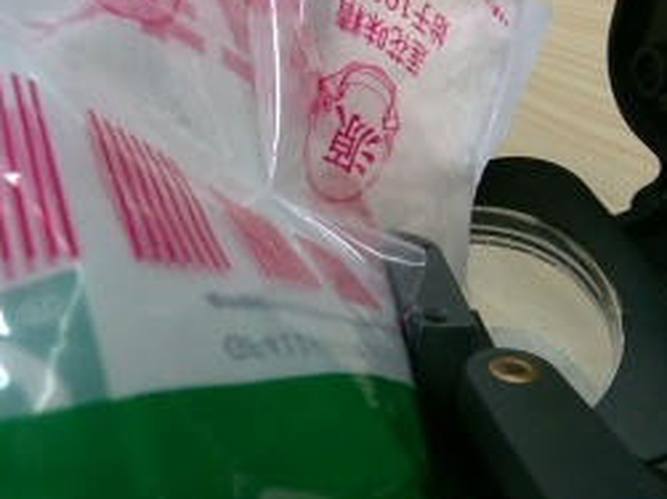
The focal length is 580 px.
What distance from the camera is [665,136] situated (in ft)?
0.375

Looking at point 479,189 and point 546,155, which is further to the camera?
point 546,155

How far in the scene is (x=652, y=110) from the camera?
116 mm

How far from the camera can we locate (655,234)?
4.52 inches

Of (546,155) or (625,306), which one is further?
(546,155)

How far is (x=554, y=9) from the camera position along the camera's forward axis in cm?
31.5

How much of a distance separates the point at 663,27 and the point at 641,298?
5.2 centimetres

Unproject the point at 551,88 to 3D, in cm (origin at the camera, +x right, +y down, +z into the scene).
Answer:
(10.3, -7.6, 27.3)

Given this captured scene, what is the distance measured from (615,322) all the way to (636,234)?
2.2 cm

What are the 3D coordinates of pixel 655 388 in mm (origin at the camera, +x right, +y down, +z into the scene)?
(51, 22, 92)

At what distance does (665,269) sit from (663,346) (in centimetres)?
2.0

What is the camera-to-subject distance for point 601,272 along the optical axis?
10.9 cm

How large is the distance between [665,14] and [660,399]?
7.0 centimetres

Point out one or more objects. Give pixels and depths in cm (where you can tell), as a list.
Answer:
- black holder [647,362]: 9.5 cm
- clear round container [548,309]

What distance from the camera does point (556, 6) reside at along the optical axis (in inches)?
12.45

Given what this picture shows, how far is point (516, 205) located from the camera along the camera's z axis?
0.114 m

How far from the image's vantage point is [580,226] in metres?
0.117
